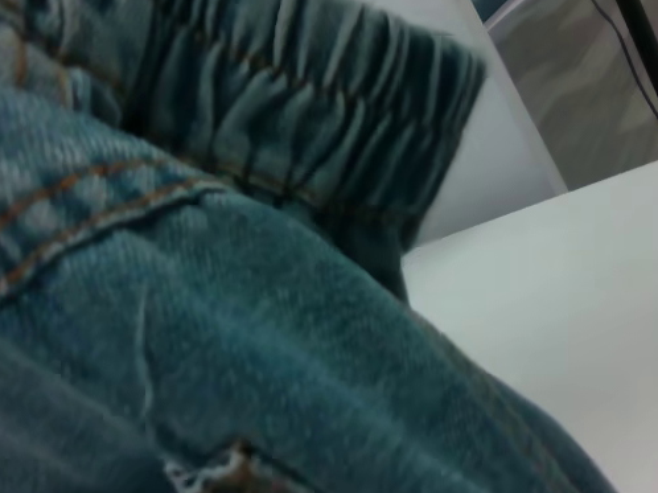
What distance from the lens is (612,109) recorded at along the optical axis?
236.3 centimetres

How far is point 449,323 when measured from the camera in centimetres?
53.2

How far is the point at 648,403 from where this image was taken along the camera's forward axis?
0.349 meters

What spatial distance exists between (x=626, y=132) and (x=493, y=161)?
1604 millimetres

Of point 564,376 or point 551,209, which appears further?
point 551,209

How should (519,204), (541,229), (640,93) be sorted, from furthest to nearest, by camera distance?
(640,93)
(519,204)
(541,229)

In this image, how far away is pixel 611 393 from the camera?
370mm

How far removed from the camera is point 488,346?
47.4 cm

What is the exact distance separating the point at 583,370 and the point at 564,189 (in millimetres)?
319

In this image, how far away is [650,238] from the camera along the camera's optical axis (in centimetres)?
48.1

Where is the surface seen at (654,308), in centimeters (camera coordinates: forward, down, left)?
(41.2, 3.1, -16.3)

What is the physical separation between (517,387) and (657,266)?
0.108 meters

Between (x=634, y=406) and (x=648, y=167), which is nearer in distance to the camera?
(x=634, y=406)

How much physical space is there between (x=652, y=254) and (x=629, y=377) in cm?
11.4

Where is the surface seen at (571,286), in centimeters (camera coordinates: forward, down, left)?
(48.3, 2.4, -14.4)

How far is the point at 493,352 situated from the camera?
0.464 meters

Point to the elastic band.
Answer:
[290, 98]

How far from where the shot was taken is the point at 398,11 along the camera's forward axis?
2.168ft
